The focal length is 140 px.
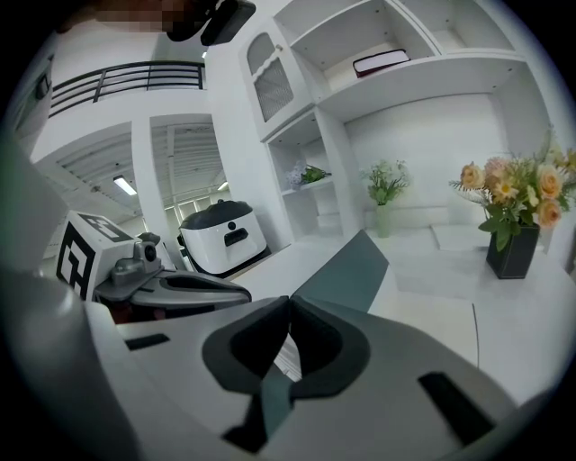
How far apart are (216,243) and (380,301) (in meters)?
0.838

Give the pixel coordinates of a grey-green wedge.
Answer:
[346,269]

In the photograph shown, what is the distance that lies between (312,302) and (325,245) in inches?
18.92

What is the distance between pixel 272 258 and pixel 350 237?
334 millimetres

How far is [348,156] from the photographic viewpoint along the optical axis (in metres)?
0.489

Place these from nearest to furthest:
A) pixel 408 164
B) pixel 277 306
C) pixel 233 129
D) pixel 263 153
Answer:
pixel 277 306, pixel 408 164, pixel 263 153, pixel 233 129

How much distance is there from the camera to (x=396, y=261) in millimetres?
322

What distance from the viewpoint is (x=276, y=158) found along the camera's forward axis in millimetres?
579

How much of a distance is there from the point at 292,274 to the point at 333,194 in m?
0.480

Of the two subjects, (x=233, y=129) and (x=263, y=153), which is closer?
(x=263, y=153)

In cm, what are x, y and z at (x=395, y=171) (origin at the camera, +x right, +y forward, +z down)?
(30.9, 32.4, -17.9)

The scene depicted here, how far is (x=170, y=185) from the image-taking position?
10.266 feet

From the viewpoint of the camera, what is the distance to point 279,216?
1.071 metres

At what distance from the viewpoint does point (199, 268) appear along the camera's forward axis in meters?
0.795

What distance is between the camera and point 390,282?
10.44 inches

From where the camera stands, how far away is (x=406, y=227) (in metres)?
0.478

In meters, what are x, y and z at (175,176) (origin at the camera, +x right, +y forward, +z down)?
(-3.157, 2.906, -1.538)

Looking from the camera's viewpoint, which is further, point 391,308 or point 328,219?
point 328,219
